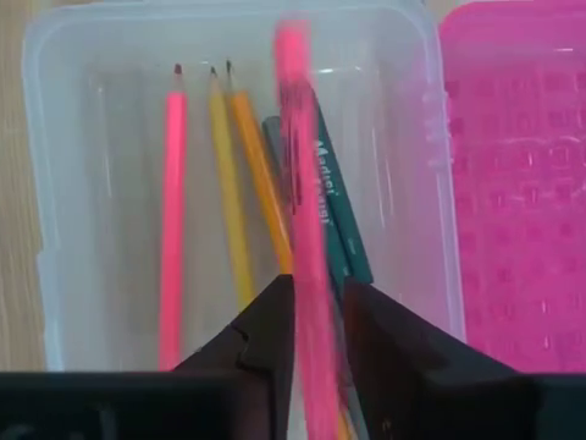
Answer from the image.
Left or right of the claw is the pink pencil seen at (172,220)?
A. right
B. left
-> B
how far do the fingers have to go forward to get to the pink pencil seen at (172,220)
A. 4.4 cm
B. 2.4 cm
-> A
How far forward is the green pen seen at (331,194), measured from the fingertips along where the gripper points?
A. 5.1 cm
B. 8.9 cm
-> A
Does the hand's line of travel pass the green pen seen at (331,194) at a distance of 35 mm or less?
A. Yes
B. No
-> A
